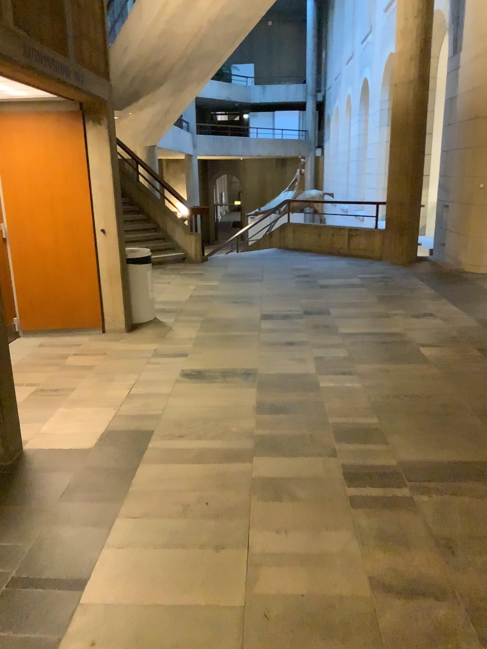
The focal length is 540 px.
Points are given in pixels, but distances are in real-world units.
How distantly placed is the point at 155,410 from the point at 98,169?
97.4 inches

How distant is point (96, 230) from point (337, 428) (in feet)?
9.70

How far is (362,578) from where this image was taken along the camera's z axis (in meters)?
2.00

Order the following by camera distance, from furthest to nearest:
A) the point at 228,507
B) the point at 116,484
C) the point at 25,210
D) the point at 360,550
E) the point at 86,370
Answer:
the point at 25,210, the point at 86,370, the point at 116,484, the point at 228,507, the point at 360,550

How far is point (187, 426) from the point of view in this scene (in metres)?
3.26

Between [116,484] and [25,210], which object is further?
[25,210]

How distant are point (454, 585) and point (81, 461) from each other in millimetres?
1869

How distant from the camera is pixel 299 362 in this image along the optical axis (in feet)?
14.0

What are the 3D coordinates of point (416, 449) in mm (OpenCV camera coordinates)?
(947, 717, 2941)

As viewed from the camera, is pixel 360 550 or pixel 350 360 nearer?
pixel 360 550

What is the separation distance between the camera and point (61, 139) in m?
4.76

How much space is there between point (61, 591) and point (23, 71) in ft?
9.77

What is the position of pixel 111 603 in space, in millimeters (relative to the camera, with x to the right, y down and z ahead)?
(-466, 1020, 1920)

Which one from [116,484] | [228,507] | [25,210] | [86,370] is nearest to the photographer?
[228,507]

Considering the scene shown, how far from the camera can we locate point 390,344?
15.2 feet

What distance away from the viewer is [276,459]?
9.38 ft

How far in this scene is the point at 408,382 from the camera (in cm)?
385

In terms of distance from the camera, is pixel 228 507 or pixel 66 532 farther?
pixel 228 507

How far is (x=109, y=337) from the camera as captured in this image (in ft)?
16.3

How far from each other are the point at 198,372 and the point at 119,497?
1.62 meters

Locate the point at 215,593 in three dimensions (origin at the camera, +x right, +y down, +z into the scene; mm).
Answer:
(-97, 999, 1950)

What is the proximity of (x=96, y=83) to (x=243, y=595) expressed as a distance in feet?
12.4

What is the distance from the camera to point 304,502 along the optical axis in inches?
97.4
